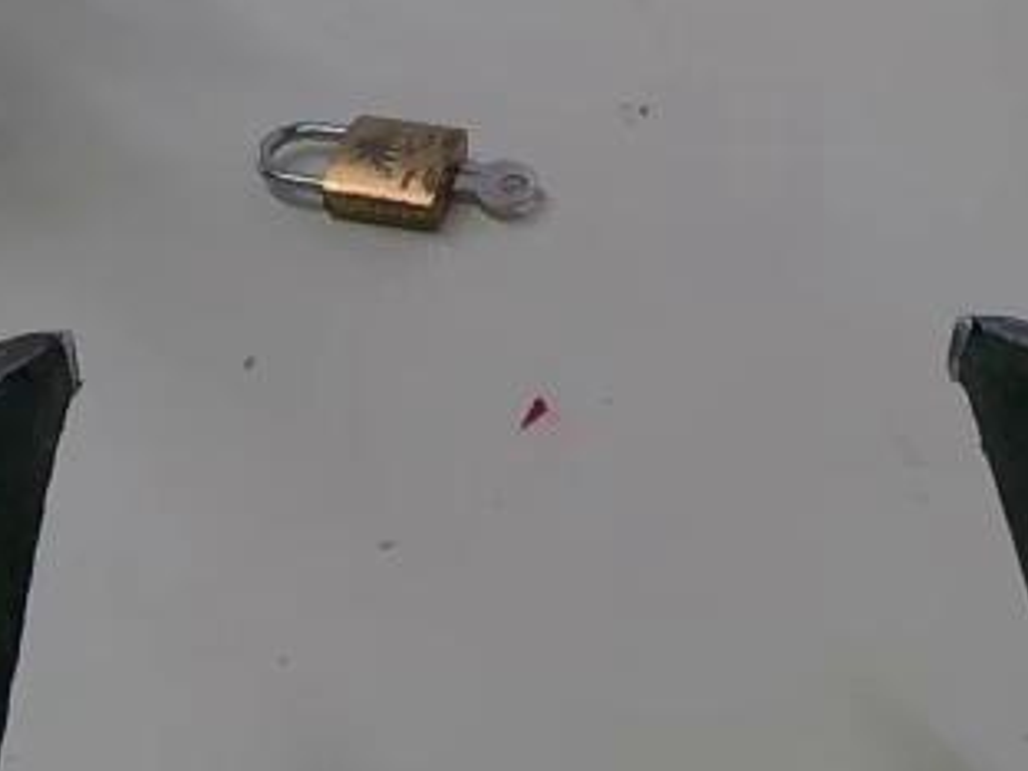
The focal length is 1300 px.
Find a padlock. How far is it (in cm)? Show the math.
Position in the image: (397, 169)
Opposite edges: (258, 156), (539, 191)
Size in pixels = sqrt((539 - 258)^2 + (191 - 156)^2) = 283 px
Physical size ≈ 5.8 cm
Distance from the camera = focal length * physical size / size in pixels = 1300 * 5.8 / 283 = 26.6 cm
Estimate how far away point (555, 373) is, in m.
0.219
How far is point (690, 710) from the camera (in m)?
0.171
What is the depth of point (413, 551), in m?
0.197
